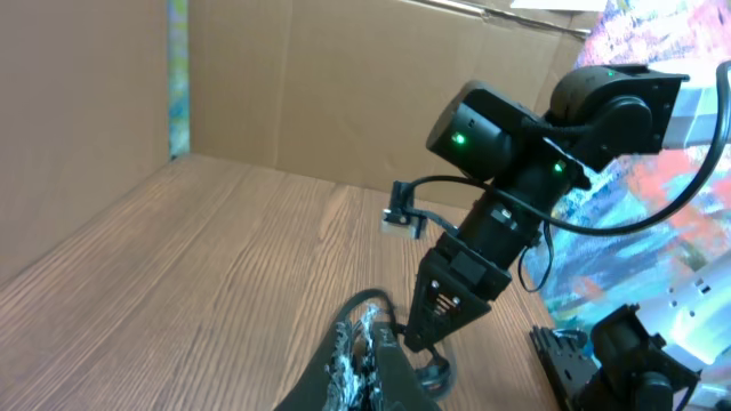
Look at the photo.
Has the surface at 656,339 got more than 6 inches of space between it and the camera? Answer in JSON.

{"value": true}

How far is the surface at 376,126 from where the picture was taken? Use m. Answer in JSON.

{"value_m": 0.853}

